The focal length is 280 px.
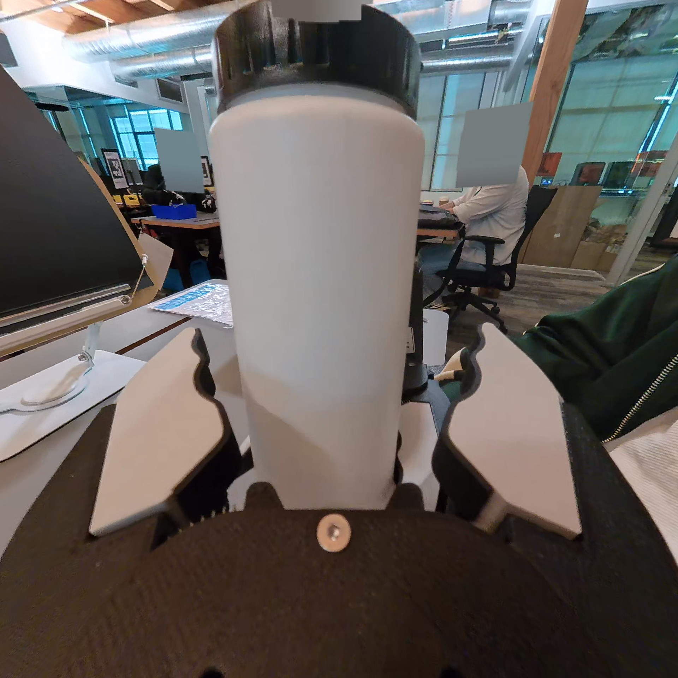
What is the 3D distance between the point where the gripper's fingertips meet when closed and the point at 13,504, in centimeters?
41.0

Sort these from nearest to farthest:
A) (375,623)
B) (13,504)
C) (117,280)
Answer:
1. (375,623)
2. (13,504)
3. (117,280)

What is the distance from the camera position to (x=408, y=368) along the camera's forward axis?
225 millimetres

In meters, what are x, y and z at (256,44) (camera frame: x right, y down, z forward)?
(-0.020, -0.071, 0.069)

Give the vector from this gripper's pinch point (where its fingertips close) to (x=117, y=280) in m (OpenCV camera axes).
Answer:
(-0.322, -0.076, 0.271)

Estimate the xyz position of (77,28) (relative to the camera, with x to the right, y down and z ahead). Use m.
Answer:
(-4.336, -5.156, 4.717)

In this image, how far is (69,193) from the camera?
38.6 cm

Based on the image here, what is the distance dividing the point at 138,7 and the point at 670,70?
7837 millimetres

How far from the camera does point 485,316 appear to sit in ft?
7.960

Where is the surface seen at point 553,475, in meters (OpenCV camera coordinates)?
(0.047, 0.030, 0.063)

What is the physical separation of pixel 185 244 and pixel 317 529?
305.5 cm

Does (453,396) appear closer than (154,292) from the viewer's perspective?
Yes

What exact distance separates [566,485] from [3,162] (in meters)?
0.587

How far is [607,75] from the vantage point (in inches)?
166.88

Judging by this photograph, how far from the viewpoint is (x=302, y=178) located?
0.075 m

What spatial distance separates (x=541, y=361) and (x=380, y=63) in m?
0.380

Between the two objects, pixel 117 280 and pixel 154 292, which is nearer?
pixel 117 280

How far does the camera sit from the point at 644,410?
0.873 ft

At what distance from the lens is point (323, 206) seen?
7.8cm

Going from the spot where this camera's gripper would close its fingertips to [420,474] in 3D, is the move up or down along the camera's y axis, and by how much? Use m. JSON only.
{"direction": "down", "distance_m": 0.075}

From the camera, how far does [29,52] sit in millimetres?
4663

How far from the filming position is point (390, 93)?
0.076m

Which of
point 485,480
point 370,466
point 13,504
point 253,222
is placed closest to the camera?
point 485,480

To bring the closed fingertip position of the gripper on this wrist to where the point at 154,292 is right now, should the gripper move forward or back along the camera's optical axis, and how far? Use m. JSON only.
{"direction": "forward", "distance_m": 0.321}

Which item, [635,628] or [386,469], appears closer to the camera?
[635,628]

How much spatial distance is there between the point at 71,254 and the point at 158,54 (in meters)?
7.241

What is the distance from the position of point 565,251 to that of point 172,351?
480.7 cm
